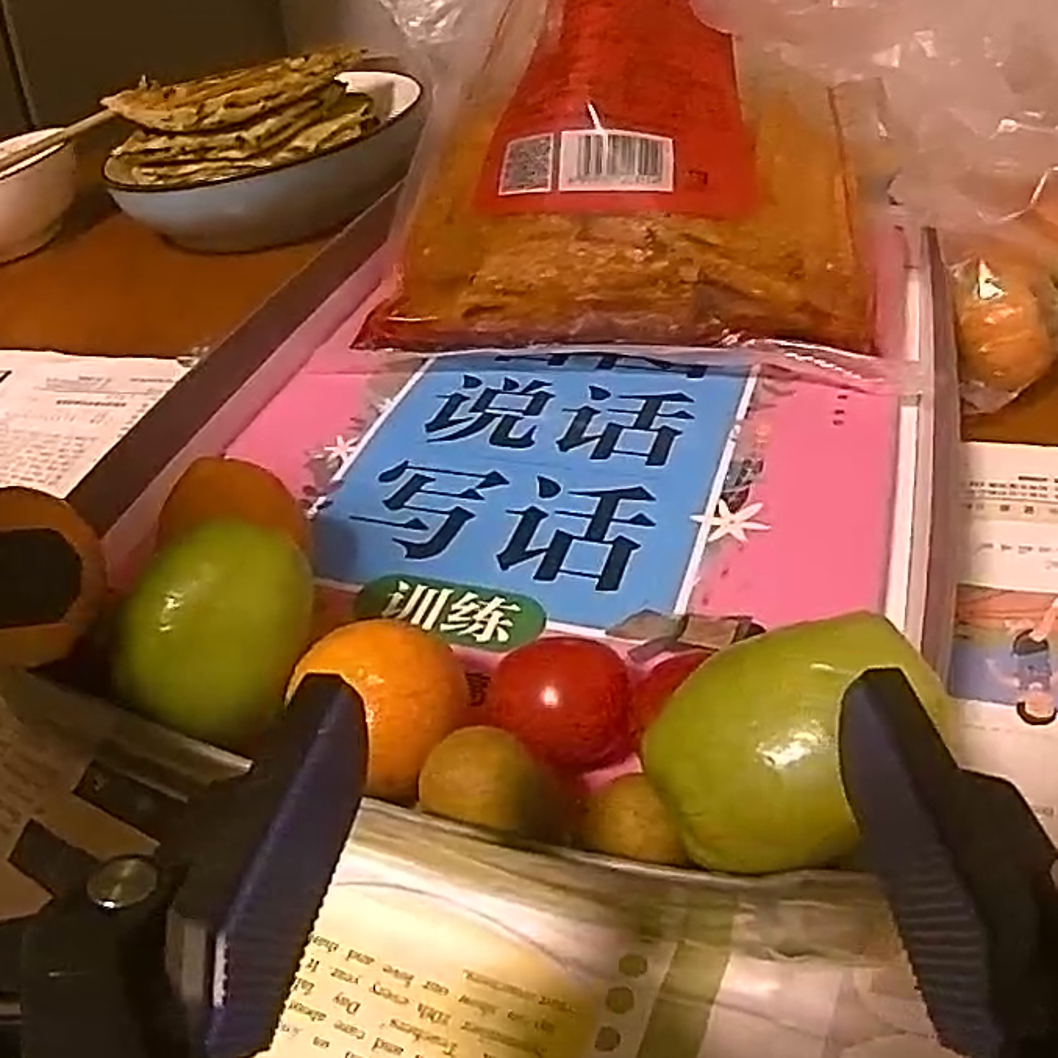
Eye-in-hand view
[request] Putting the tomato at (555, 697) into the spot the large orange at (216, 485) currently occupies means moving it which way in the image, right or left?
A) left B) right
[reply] A) left
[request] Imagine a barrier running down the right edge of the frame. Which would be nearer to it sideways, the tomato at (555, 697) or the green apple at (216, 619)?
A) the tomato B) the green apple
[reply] A) the tomato
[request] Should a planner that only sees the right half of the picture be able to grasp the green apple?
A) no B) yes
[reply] A) no
